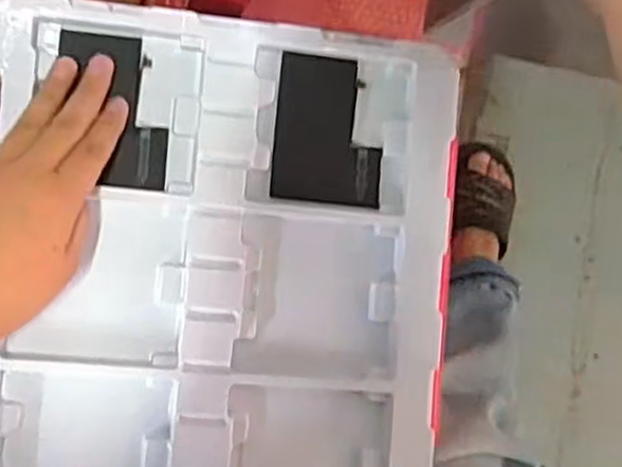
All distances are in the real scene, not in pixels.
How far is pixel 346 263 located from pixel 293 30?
144 millimetres

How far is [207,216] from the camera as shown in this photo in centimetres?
44.2

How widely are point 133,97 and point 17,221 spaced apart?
113 mm

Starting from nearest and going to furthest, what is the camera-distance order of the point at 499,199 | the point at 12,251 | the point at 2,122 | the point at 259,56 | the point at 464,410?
the point at 12,251 < the point at 2,122 < the point at 259,56 < the point at 464,410 < the point at 499,199

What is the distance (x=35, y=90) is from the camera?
41.4 centimetres

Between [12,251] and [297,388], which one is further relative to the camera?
[297,388]

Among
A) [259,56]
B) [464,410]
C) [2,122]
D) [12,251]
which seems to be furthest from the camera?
[464,410]

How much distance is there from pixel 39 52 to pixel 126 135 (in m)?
0.07

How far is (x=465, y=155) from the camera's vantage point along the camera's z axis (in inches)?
40.63

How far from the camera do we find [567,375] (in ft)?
3.64

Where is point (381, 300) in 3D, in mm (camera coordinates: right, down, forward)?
(42, 40, 474)

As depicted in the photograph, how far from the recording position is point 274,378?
0.46 m

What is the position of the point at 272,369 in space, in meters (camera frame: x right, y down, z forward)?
(-0.023, 0.080, 0.457)

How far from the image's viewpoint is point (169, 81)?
0.44 m

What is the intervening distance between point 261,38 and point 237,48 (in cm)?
1.6

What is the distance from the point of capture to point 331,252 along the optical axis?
1.544 ft

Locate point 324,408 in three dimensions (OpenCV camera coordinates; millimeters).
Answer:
(7, 104, 466)

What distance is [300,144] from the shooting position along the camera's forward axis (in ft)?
1.52

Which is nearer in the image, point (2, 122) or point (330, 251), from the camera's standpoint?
point (2, 122)

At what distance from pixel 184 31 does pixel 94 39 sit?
2.09 inches

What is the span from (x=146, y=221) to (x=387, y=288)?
0.15m

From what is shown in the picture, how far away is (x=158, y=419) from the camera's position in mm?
440

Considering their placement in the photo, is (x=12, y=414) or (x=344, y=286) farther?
(x=344, y=286)
